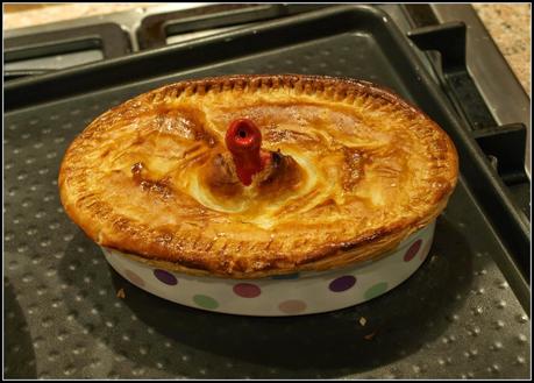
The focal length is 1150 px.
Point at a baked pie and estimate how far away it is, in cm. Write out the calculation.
Pixel: (258, 176)
Endpoints: (59, 183), (457, 165)
Size in pixels = √((457 - 59)² + (183 - 165)²) = 398 px
Real size ≈ 26.8 cm
Depth = focal length · real size / size in pixels = 1150 · 26.8 / 398 = 77.4 cm
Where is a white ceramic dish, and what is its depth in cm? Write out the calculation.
Pixel: (282, 286)
Endpoints: (121, 275), (419, 266)
Size in pixels = √((419 - 121)² + (275 - 266)²) = 298 px
Real size ≈ 19.8 cm
Depth = focal length · real size / size in pixels = 1150 · 19.8 / 298 = 76.4 cm
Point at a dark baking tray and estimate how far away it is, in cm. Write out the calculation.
Pixel: (222, 346)
Endpoints: (8, 211), (515, 267)
Size in pixels = √((515 - 8)² + (267 - 211)²) = 510 px
Real size ≈ 35.4 cm
Depth = focal length · real size / size in pixels = 1150 · 35.4 / 510 = 79.8 cm
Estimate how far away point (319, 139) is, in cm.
80.4
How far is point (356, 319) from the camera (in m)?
0.776
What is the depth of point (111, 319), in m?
0.786
